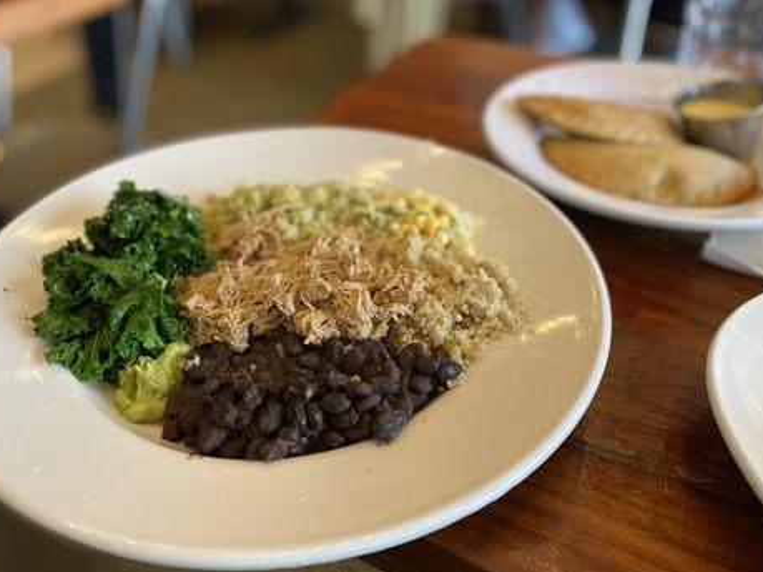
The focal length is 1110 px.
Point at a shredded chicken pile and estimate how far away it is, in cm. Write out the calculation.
Position in the image: (301, 290)
Opposite edges: (182, 300), (423, 278)
Size in the image = √((423 - 182)² + (300 - 278)²) = 242 px
Physical size ≈ 12.0 cm
Depth = focal length × physical size / size in the image = 1110 × 12.0 / 242 = 55.0 cm
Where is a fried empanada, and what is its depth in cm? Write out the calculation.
Position in the image: (654, 172)
Opposite edges: (544, 155), (755, 185)
Size in the image = √((755 - 544)² + (185 - 155)²) = 213 px
Physical size ≈ 12.3 cm
Depth = focal length × physical size / size in the image = 1110 × 12.3 / 213 = 64.1 cm
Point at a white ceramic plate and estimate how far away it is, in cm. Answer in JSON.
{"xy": [285, 498], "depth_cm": 45.5}
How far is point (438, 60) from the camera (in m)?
0.843
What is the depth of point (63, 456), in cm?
46.9
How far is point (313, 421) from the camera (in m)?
0.491
